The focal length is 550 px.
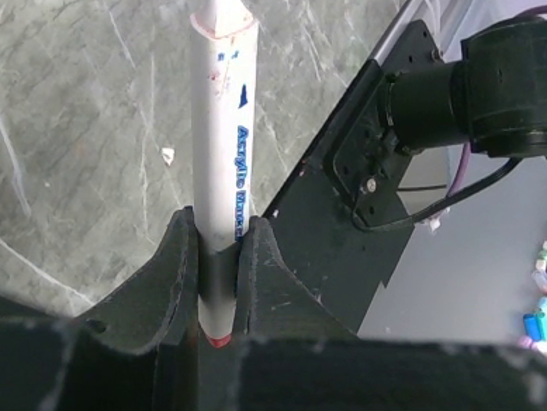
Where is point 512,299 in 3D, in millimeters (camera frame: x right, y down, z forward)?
(251, 97, 595)

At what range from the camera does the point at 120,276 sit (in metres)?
0.272

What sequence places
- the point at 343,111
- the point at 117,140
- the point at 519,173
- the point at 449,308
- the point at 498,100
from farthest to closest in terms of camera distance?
the point at 519,173 → the point at 449,308 → the point at 343,111 → the point at 498,100 → the point at 117,140

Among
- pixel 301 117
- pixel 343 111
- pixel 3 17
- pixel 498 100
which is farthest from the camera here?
pixel 343 111

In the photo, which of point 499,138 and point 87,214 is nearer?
point 87,214

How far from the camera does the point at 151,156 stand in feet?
0.944

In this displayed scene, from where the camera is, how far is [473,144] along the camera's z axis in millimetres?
384

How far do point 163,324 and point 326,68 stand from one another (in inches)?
13.63

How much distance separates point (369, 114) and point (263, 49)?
0.106 metres

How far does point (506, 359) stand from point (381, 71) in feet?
1.405

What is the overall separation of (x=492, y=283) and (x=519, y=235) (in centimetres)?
9.2

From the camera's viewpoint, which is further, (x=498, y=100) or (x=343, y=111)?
(x=343, y=111)

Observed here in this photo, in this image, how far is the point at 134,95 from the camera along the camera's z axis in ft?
0.926

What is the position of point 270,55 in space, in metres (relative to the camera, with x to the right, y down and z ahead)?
(-0.002, -0.099, 0.358)

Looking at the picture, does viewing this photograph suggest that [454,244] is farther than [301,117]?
Yes

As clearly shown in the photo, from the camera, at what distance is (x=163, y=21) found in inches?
11.71

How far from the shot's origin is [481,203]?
0.560 m

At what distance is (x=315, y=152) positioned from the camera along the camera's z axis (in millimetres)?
382

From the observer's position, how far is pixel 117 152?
10.79 inches

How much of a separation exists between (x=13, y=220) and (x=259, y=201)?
15.0 cm

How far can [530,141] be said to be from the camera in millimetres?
349

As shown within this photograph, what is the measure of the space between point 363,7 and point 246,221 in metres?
0.361

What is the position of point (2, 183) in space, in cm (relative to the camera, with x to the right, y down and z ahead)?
(-11.7, -0.9, 23.3)
